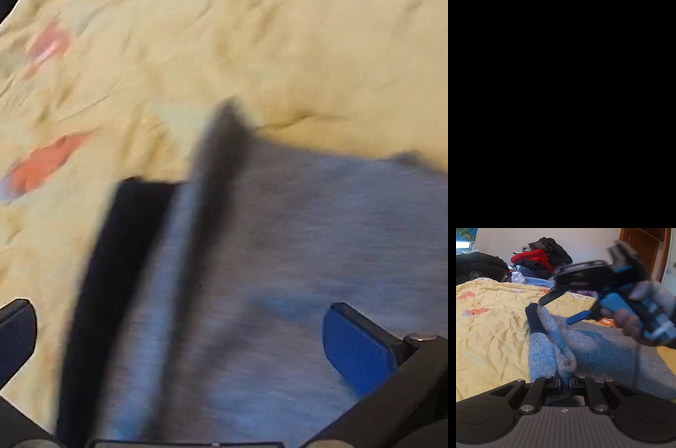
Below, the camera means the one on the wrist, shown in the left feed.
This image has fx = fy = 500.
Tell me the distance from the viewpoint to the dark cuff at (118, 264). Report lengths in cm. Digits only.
22.7

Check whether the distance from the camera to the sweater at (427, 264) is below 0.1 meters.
no

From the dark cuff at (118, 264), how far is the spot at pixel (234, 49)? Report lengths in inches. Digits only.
7.0

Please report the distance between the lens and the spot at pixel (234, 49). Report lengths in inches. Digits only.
12.8

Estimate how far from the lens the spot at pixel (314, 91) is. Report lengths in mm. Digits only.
272

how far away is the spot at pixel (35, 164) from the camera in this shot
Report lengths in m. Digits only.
0.372

